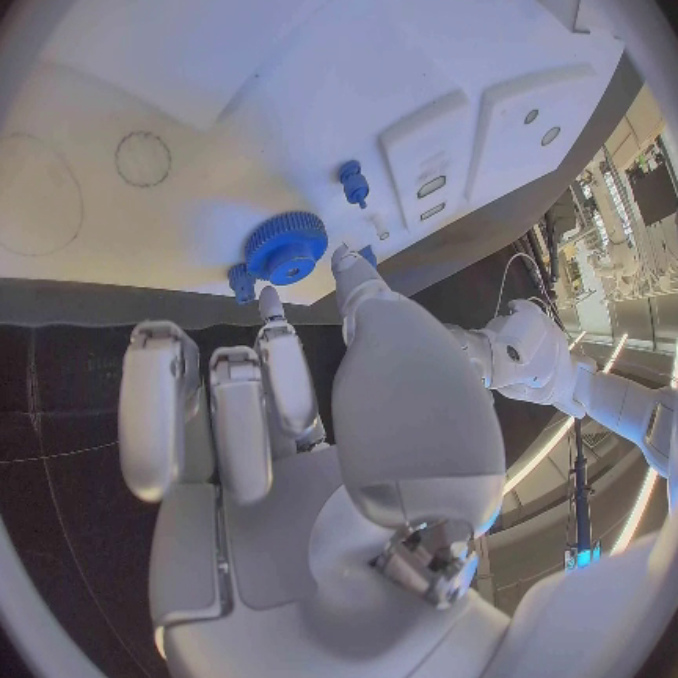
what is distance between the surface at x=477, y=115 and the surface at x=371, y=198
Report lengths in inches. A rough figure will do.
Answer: 3in
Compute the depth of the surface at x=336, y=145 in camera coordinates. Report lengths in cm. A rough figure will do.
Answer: 9cm
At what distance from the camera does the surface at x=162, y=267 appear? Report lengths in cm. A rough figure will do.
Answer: 11cm
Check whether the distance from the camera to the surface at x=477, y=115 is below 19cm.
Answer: yes
